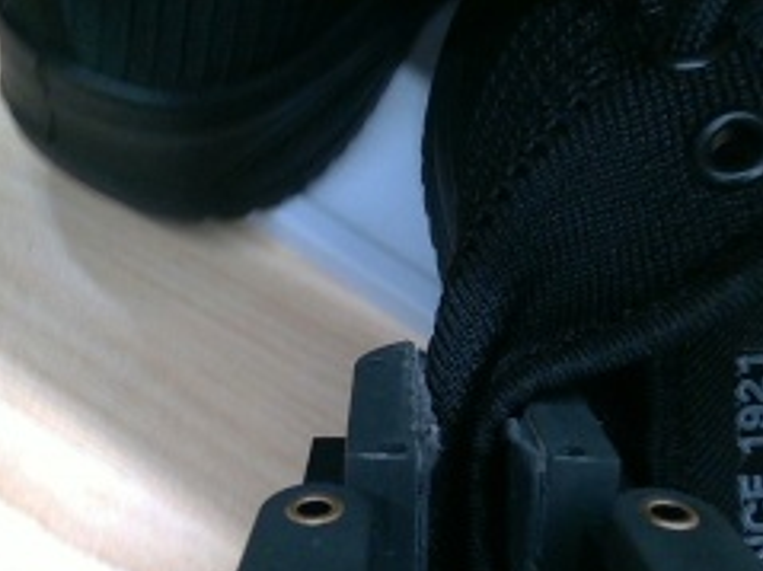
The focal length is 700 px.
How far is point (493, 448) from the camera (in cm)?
9.2
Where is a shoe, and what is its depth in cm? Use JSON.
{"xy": [189, 100], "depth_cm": 14.6}
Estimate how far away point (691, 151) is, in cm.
8.7
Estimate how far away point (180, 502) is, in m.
0.167
